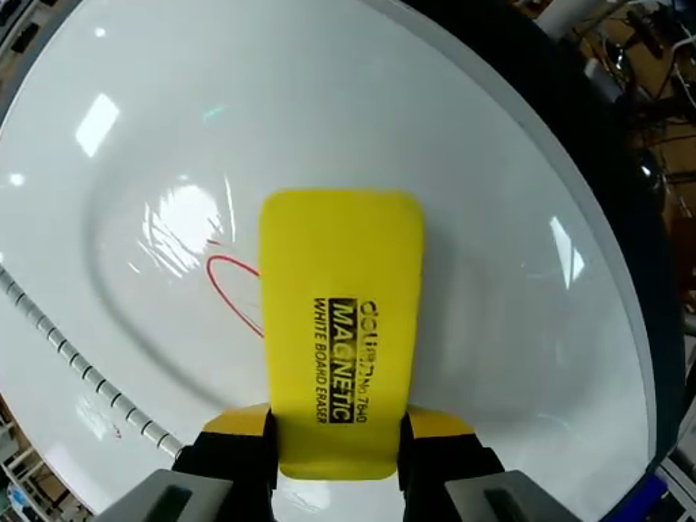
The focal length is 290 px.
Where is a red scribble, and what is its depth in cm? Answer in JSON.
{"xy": [224, 258], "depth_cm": 11.4}
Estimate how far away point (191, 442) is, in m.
0.131
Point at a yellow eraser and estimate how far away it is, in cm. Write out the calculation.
Position in the image: (338, 250)
Endpoints: (265, 334), (415, 334)
Span in the image = 415 - 265 = 150 px
Actual span ≈ 4.4 cm
Depth = focal length · actual span / span in the image = 290 · 4.4 / 150 = 8.5 cm
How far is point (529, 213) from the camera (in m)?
0.103
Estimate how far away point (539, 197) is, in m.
0.102
